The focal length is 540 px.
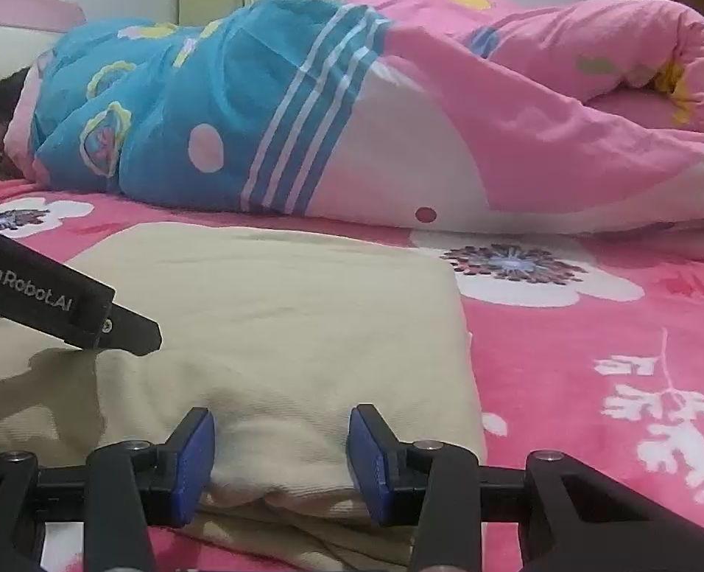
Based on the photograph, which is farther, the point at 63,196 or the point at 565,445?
the point at 63,196

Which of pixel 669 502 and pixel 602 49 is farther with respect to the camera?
pixel 602 49

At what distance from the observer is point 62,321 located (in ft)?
0.42

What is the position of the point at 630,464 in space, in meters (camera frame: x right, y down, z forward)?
(0.110, 0.068, 0.186)

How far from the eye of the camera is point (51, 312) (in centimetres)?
12.5

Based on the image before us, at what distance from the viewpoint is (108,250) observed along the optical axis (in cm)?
30.8

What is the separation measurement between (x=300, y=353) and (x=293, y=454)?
54 millimetres

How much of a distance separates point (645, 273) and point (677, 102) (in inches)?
10.75

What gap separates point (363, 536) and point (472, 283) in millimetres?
334

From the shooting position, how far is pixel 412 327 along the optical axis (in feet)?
0.71

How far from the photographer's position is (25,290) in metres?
0.12

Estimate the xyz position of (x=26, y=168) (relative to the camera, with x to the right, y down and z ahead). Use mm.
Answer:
(-634, -236, 925)

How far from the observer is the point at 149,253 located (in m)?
0.31

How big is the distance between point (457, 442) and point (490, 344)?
0.16 meters

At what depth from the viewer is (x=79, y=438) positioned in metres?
0.13

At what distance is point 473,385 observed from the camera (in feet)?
0.59

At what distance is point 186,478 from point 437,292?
192 millimetres

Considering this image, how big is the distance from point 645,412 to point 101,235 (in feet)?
1.78

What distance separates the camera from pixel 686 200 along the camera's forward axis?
1.732ft

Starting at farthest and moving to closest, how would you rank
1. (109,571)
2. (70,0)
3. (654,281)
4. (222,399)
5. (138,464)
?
(70,0) → (654,281) → (222,399) → (138,464) → (109,571)

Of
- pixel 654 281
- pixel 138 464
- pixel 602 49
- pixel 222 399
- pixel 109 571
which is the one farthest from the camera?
pixel 602 49

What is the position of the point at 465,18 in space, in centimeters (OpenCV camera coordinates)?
(19.7, -43.9, 82.1)

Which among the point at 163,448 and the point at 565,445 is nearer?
the point at 163,448
